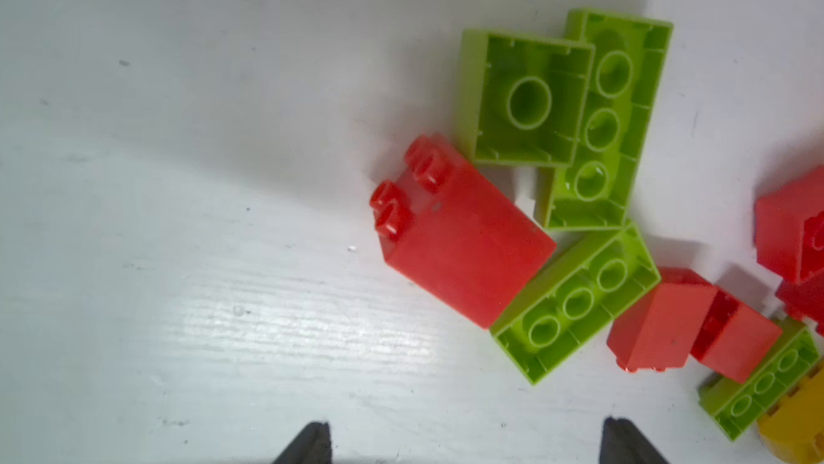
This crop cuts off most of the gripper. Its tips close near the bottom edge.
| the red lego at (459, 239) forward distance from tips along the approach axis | 3 cm |
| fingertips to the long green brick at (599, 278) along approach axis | 7 cm |
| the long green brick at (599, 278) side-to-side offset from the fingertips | Right by 5 cm |
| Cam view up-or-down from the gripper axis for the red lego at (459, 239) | Up |
